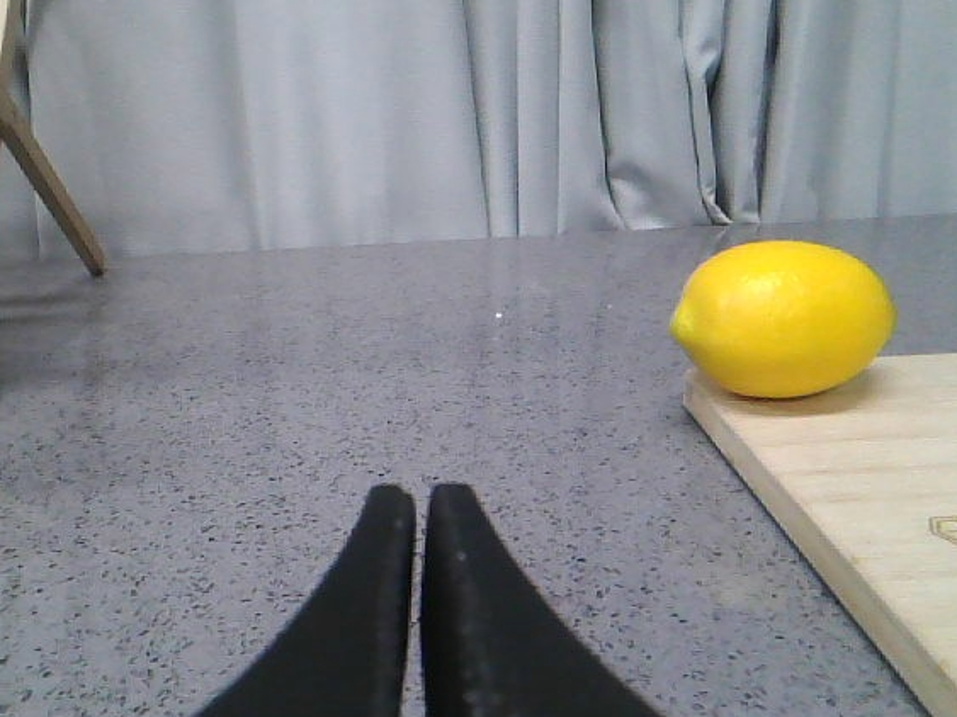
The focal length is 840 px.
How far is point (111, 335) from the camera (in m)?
0.518
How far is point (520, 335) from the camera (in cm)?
48.7
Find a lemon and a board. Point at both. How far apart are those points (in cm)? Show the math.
Lemon: at (779, 318), depth ≈ 31.7 cm
Board: at (854, 466), depth ≈ 29.6 cm
Difference in the image plane ≈ 5.4 cm
Depth difference = 31.7 - 29.6 = 2.1 cm
Distance = √(difference in the image plane² + depth difference²) = √(5.4² + 2.1²) = 5.8 cm
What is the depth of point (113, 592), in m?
0.279
